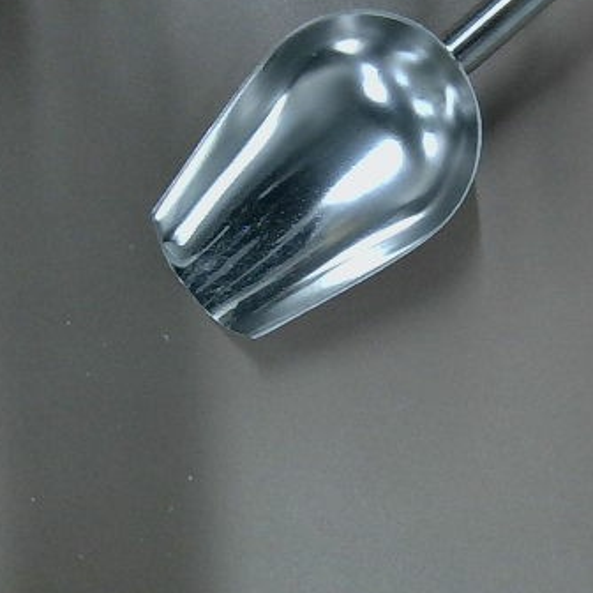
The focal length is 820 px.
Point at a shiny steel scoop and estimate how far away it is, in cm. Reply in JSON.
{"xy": [341, 157], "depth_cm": 33.1}
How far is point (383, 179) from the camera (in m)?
0.33
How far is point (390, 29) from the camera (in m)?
0.32
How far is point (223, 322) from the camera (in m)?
0.35
